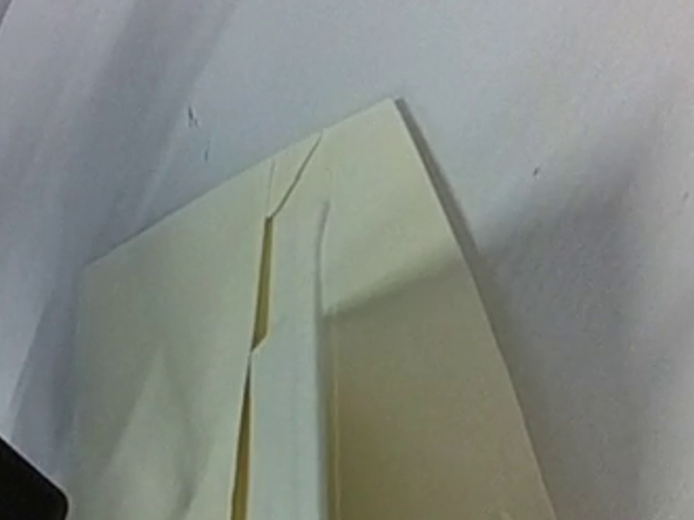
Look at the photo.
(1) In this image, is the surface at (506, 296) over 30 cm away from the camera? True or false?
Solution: False
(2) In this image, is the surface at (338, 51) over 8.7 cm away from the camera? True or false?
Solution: True
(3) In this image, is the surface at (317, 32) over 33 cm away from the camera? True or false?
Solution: False
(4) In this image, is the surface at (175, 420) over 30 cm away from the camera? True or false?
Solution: False
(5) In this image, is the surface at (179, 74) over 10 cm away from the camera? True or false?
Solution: True
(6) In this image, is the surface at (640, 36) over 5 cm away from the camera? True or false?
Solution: True
